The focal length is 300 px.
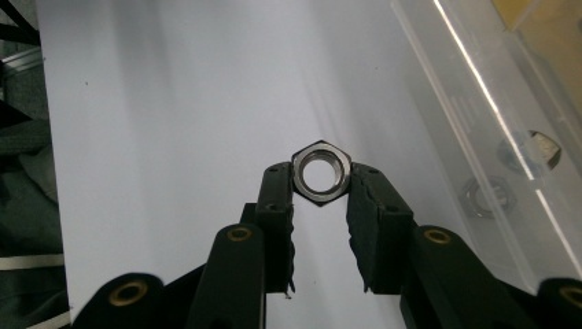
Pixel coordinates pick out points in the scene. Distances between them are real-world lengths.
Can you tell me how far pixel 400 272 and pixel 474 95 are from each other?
0.162m

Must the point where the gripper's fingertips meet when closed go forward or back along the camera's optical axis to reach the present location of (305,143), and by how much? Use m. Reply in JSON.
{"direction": "forward", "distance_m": 0.087}

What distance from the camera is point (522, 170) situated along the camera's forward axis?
17.3 cm

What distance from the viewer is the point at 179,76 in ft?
0.752

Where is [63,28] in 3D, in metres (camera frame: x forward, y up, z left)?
(0.260, 0.120, 0.199)

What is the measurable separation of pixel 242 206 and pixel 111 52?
174 millimetres

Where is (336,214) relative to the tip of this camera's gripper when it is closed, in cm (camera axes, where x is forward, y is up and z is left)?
(7.3, -2.5, -2.0)

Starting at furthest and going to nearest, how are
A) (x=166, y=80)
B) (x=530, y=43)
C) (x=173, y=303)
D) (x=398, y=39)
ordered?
(x=166, y=80)
(x=398, y=39)
(x=530, y=43)
(x=173, y=303)

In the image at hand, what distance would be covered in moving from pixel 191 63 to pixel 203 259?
0.146 meters

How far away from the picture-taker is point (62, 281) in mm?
286

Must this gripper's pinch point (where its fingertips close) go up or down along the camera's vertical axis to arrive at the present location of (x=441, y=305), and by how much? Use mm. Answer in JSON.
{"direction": "down", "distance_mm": 18}

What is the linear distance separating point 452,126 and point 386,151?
0.043 m

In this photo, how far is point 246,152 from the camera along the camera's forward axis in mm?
205

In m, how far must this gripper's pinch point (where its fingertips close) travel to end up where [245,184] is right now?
0.096

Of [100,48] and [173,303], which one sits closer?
[173,303]

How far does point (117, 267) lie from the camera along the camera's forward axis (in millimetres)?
201

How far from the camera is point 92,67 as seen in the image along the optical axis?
0.245 metres

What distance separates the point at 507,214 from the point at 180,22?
0.267m

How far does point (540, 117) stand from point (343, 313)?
165mm

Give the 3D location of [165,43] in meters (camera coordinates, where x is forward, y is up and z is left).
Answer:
(0.239, 0.098, 0.101)

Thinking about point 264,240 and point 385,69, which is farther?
point 385,69

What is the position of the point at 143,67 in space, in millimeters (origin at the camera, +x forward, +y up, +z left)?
(237, 77, 117)

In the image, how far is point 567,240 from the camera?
0.162 m

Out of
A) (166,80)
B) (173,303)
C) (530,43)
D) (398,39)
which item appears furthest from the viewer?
(166,80)

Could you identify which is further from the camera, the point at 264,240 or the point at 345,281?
the point at 345,281

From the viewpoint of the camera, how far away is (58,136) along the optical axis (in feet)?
0.767

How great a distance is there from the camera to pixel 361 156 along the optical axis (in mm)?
191
